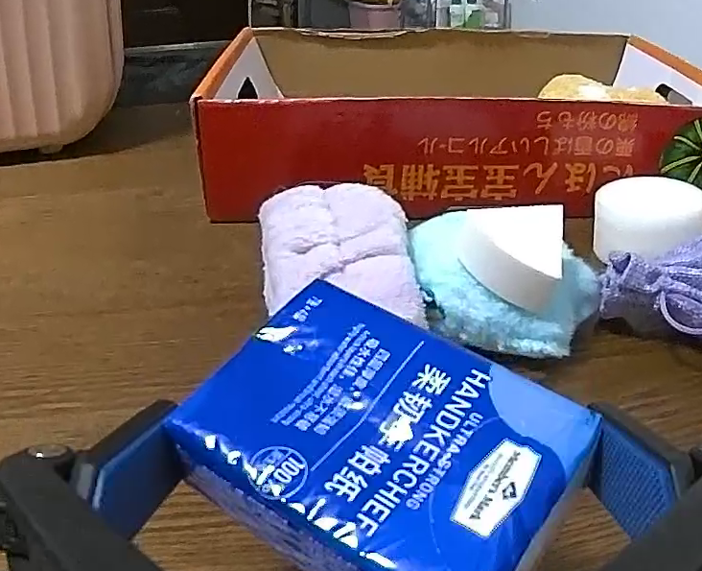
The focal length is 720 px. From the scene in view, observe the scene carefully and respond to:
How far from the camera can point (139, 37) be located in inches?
177.06

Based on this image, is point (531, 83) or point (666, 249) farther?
point (531, 83)

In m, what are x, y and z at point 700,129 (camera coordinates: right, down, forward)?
(0.197, -0.086, 0.364)

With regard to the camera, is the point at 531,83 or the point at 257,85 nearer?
the point at 257,85

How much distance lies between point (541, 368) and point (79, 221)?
10.72 inches

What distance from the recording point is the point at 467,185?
38.3cm

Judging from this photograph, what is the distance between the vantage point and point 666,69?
1.599 ft

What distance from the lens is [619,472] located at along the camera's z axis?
0.402 feet

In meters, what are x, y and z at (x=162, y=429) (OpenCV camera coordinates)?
(-0.035, 0.027, 0.128)

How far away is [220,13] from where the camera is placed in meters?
4.507

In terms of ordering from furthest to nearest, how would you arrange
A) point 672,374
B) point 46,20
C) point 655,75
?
point 655,75 > point 46,20 > point 672,374

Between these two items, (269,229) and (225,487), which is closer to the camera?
(225,487)

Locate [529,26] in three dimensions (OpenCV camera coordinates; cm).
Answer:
(49.5, -71.8, 186.5)

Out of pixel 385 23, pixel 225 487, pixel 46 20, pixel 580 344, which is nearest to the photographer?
pixel 225 487

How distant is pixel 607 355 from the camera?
280 mm

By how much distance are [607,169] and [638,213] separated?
2.47 inches

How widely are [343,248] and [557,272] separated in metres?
0.080

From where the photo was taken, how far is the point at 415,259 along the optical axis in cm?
28.2

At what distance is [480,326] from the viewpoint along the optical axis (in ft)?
0.875

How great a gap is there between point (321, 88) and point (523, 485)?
0.500 m

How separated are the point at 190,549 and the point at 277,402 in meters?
0.097

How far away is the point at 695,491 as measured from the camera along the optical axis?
0.086m

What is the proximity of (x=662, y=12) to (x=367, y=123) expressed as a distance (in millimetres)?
1141
